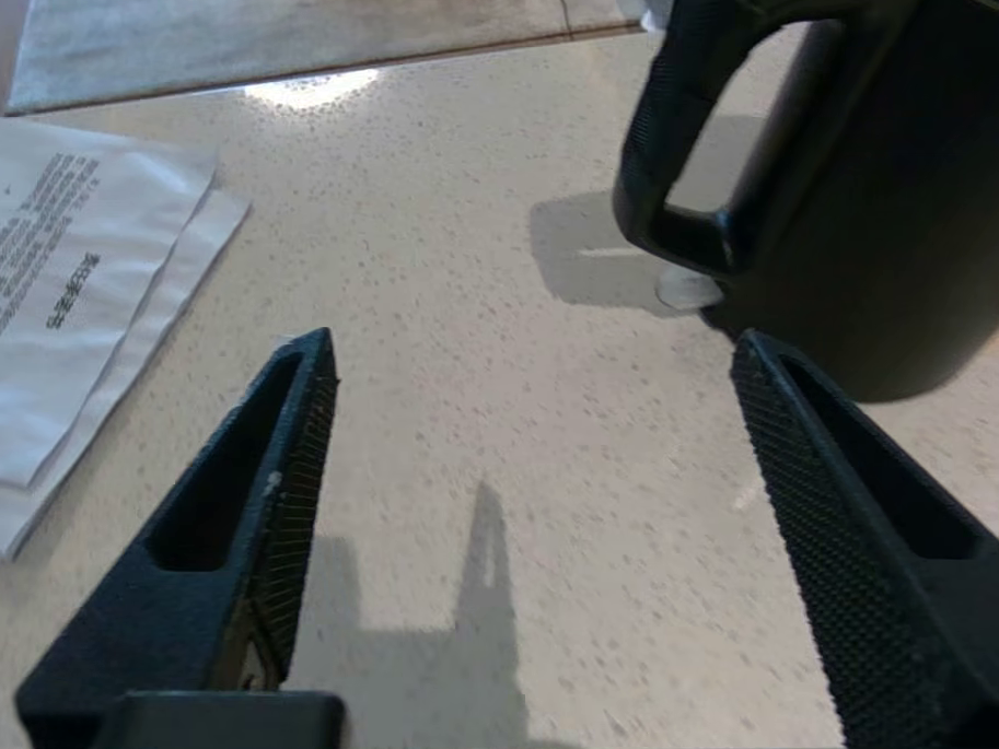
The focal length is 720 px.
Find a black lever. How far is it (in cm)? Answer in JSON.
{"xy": [971, 667], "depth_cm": 7.1}
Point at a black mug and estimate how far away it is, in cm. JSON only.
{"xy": [966, 139], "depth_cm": 21.6}
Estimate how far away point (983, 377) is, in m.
0.334
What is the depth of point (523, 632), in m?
0.284
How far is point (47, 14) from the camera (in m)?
1.818
